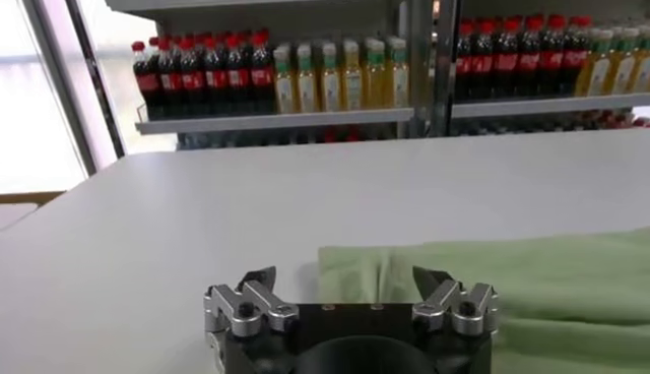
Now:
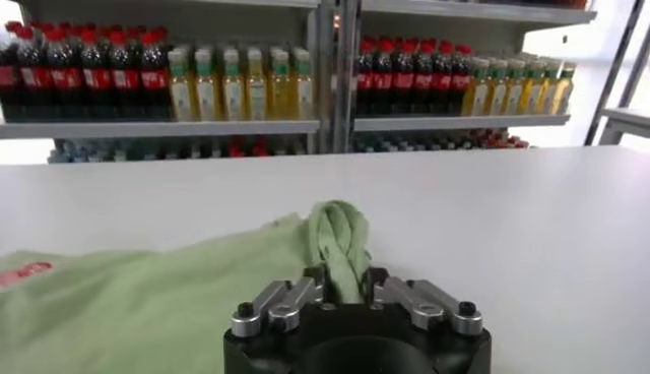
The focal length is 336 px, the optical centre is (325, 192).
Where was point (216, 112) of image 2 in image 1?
[315, 103]
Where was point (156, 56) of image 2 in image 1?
[264, 55]
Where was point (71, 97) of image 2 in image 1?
[196, 96]
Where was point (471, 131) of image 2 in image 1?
[585, 113]
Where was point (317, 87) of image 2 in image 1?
[410, 75]
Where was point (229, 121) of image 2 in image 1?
[325, 112]
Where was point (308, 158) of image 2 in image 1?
[416, 141]
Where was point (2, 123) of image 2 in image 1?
[146, 121]
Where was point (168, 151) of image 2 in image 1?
[269, 142]
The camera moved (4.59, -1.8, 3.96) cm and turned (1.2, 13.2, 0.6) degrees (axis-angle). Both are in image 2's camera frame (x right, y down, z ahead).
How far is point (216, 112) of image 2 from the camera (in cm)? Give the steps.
Match in image 1: (315, 103)
Lens distortion: small
With the camera's turn undone = (315, 103) rotated by (-1.2, -13.2, -0.6) degrees = (235, 108)
Parallax in x = 235 - 216 = 19 px
Pixels from centre = 235 - 325 = -90 px
Depth = (focal length × move right - pixels from centre × move ahead) / parallax = (336 × 4.59 - (-90) × 3.96) / 19 = (1542.24 - (-356.4)) / 19 = 1898.64 / 19 = 99.9 cm
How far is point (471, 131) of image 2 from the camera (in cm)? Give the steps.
Match in image 1: (585, 113)
Lens distortion: small
With the camera's turn undone = (585, 113) rotated by (-1.2, -13.2, -0.6) degrees = (477, 128)
Parallax in x = 477 - 471 = 6 px, too small to triangulate
Depth by eye ≈ 145.4 cm
